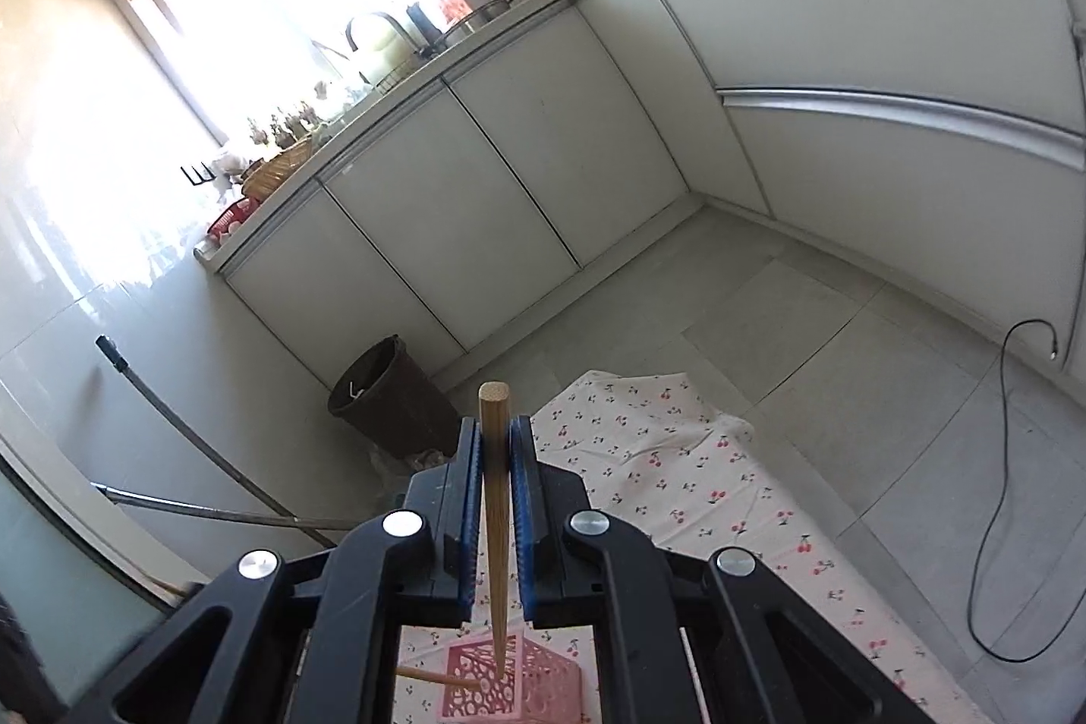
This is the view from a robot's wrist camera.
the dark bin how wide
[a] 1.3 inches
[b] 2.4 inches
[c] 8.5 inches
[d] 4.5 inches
[c] 8.5 inches
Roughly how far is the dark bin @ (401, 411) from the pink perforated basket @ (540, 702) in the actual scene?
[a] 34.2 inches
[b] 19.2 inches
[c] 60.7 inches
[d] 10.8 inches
[a] 34.2 inches
